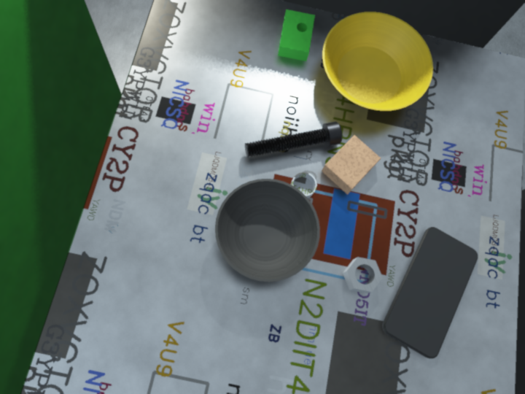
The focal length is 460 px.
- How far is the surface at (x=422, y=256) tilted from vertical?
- 90°
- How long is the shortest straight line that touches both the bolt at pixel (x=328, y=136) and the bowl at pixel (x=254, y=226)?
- 4.5 centimeters
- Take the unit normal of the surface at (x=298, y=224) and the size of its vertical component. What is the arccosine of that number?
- 45°
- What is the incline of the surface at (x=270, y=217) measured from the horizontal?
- 1°
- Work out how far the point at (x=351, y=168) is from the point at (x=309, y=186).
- 5.8 centimeters
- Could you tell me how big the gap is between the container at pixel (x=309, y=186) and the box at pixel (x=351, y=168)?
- 2.1 centimeters
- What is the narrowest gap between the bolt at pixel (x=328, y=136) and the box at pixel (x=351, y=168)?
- 0.6 centimeters
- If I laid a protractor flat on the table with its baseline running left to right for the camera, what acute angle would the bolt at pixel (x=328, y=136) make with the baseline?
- 14°
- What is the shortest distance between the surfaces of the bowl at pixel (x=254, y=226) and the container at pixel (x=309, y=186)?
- 1.1 centimeters
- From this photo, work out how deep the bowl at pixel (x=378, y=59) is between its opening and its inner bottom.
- 3.7 centimeters
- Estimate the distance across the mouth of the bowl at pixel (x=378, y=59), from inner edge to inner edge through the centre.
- 14.8 centimeters
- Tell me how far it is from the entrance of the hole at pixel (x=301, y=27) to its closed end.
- 1.2 centimeters
